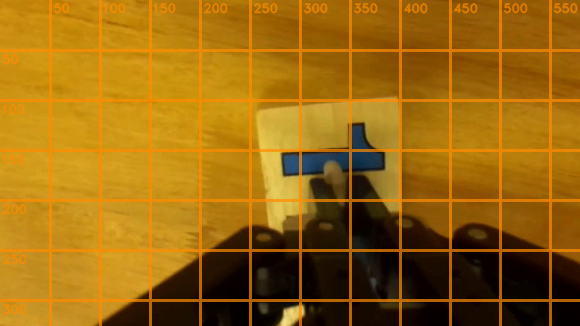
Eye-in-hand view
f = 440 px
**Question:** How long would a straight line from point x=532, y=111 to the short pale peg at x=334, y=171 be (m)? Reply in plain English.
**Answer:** I get 0.079 m.

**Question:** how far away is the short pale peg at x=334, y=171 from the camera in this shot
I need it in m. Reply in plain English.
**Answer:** The short pale peg at x=334, y=171 sits about 0.172 m away.

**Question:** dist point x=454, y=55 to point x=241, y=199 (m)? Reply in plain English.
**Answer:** Roughly 0.103 m.

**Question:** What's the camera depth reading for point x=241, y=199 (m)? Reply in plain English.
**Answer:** About 0.190 m from the camera.

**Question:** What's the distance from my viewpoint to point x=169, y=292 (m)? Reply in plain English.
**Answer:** It's roughly 0.095 m from the lens.

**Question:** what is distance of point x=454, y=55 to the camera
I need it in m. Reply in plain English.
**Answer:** Roughly 0.168 m from the viewpoint.

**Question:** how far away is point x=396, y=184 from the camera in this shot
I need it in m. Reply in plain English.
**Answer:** 0.180 m or so.

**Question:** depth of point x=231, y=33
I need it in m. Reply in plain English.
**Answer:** 0.167 m, roughly.

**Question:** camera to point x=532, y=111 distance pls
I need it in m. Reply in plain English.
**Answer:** 0.174 m from the camera.

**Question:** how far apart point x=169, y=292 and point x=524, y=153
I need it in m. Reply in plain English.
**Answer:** It's about 0.150 m.

